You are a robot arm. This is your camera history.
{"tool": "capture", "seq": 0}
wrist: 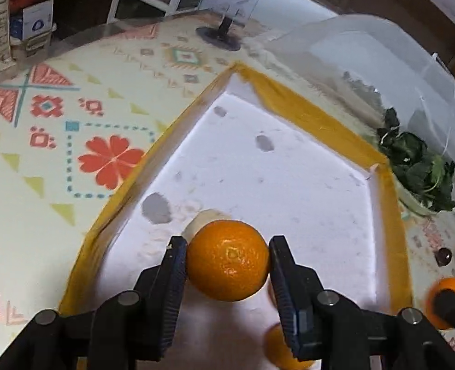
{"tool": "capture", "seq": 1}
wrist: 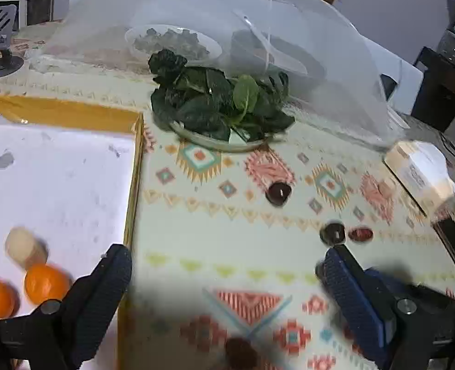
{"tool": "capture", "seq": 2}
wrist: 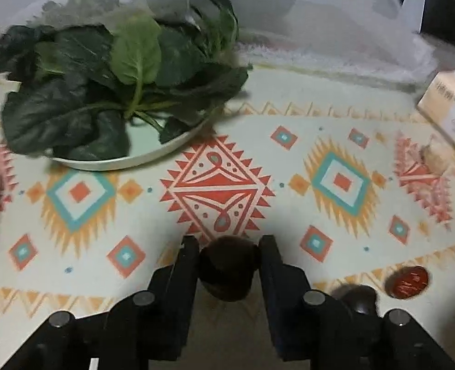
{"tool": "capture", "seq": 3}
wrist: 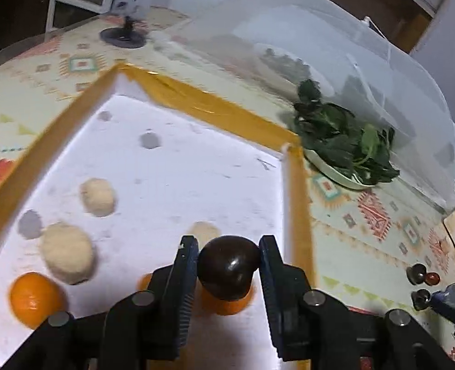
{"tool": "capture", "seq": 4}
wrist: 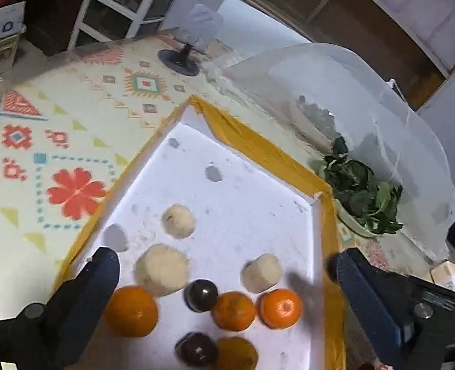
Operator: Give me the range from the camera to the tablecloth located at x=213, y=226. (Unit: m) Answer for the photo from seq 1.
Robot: ~0.280 m
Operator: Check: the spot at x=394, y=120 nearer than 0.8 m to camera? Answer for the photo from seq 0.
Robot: yep
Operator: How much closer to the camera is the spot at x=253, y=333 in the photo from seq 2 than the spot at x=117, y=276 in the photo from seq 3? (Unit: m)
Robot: 0.049 m
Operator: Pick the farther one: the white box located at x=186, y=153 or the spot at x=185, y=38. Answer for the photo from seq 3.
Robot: the spot at x=185, y=38
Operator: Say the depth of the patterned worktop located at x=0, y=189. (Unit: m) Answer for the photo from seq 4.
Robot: ~0.174 m
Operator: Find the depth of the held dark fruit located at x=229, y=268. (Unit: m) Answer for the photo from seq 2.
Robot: ~0.113 m
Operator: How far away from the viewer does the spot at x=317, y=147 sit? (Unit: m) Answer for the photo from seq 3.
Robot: ~0.360 m
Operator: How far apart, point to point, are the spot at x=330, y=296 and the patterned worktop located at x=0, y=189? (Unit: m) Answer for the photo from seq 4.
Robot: ~0.325 m
